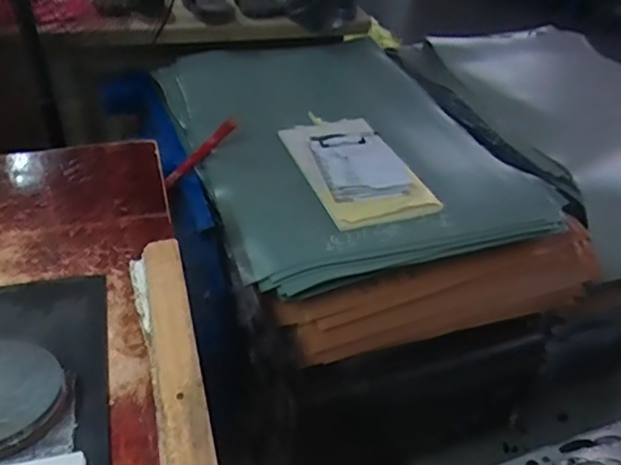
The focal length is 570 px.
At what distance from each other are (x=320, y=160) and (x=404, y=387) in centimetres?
55.9

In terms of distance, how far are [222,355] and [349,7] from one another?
3.308 ft

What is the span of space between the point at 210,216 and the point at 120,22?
0.700 meters

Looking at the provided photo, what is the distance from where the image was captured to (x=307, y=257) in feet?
3.286

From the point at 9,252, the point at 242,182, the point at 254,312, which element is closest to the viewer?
the point at 9,252

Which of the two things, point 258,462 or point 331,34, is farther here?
point 331,34

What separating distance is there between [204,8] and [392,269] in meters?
1.036

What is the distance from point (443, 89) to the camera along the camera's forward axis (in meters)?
1.628

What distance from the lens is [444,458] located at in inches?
56.59

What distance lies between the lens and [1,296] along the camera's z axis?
0.519 metres

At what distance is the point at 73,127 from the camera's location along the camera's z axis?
1.753 metres

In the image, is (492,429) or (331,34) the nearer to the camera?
(492,429)

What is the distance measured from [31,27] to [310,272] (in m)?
0.921

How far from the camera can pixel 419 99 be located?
60.07 inches

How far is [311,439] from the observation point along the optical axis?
136.9cm

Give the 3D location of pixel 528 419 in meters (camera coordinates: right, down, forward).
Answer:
(0.564, 0.482, 1.474)

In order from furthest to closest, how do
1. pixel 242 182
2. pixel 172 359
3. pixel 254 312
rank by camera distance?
pixel 242 182
pixel 254 312
pixel 172 359

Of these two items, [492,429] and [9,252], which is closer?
[9,252]

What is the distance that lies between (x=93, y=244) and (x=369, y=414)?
0.917 m

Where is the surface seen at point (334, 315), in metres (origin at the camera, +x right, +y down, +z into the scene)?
(0.040, 0.143, 0.980)

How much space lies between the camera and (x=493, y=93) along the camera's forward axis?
5.567ft

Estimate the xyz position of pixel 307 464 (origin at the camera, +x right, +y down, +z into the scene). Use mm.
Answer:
(-6, 574, 1406)

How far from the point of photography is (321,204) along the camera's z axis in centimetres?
106.8
